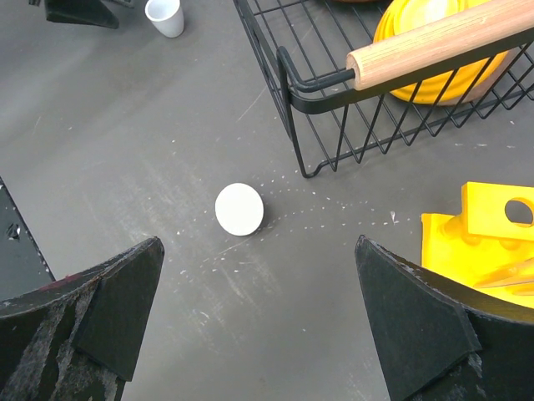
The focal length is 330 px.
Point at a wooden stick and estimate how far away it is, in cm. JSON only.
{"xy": [412, 50], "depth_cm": 15.0}
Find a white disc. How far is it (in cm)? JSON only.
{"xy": [238, 204], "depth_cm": 33.0}
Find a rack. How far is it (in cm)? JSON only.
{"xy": [301, 39], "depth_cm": 40.0}
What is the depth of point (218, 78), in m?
0.404
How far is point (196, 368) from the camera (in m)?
0.302
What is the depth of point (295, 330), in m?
0.302
